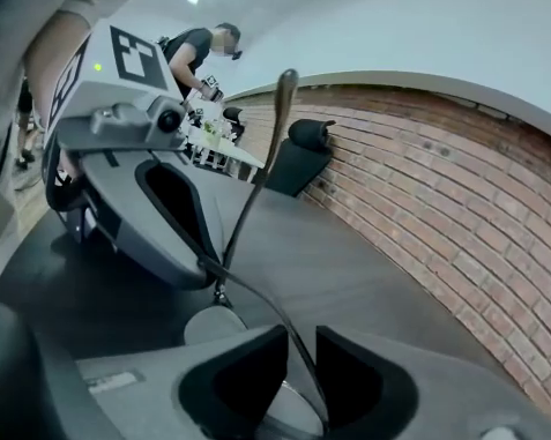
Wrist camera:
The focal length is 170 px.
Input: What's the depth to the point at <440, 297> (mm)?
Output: 381 mm from the camera.
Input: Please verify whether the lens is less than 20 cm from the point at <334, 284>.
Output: no
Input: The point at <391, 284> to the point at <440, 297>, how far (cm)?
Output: Roughly 26.9 cm.
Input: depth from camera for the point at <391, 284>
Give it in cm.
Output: Around 35.0 cm.
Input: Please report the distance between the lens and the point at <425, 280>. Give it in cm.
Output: It's about 43.6 cm away.
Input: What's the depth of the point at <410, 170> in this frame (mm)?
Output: Approximately 548 mm.
